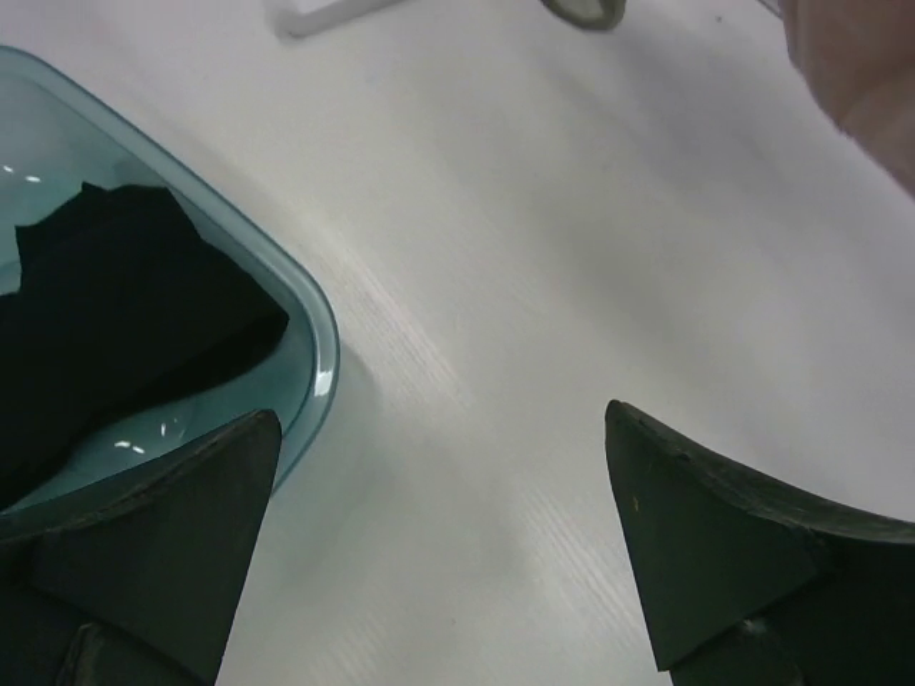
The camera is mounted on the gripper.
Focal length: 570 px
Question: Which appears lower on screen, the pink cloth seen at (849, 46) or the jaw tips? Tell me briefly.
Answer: The jaw tips are lower in the picture.

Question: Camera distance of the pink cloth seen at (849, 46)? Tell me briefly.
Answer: Maybe 0.238 m.

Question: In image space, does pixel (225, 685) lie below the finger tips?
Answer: Yes.

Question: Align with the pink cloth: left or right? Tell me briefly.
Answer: Right for the pink cloth.

